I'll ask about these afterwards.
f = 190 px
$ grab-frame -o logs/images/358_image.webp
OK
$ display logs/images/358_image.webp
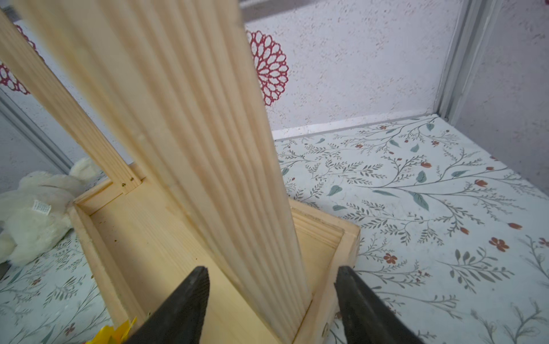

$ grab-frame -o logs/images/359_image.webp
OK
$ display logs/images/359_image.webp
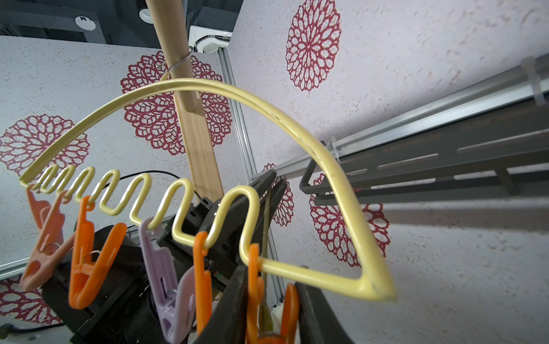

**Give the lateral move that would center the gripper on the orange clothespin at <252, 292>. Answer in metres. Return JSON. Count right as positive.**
{"right_m": -0.010}

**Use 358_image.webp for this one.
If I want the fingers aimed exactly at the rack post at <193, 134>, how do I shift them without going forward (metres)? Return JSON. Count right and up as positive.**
{"right_m": -0.023, "up_m": 0.071}

